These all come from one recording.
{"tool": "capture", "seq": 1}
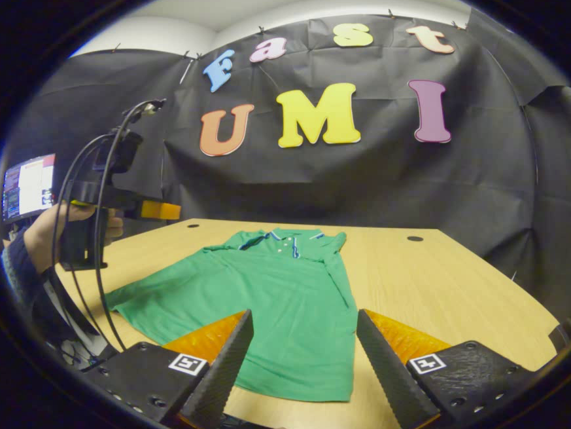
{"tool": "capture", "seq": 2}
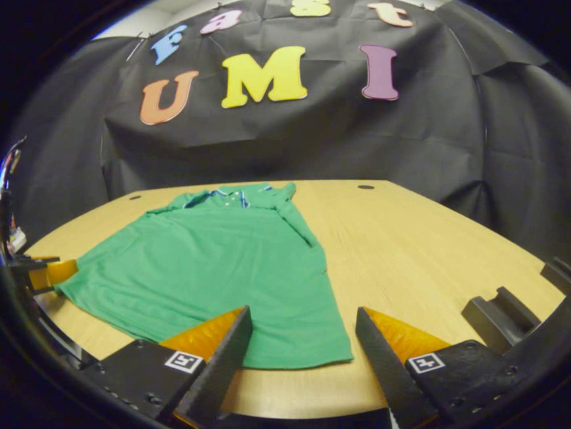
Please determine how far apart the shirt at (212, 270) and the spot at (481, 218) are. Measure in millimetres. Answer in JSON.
{"value_mm": 964}
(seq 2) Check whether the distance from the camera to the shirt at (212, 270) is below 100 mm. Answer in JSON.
{"value": false}
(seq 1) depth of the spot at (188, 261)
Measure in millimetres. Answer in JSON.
{"value_mm": 469}
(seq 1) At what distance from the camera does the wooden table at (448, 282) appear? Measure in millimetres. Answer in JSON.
{"value_mm": 294}
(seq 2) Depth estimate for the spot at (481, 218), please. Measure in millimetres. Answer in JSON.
{"value_mm": 579}
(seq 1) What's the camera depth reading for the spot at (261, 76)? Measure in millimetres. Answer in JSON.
{"value_mm": 843}
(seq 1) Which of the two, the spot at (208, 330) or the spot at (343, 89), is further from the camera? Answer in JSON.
{"value": "spot at (343, 89)"}
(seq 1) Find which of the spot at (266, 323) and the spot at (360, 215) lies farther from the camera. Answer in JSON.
{"value": "spot at (360, 215)"}
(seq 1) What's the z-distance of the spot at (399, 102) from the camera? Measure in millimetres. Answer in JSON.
{"value_mm": 605}
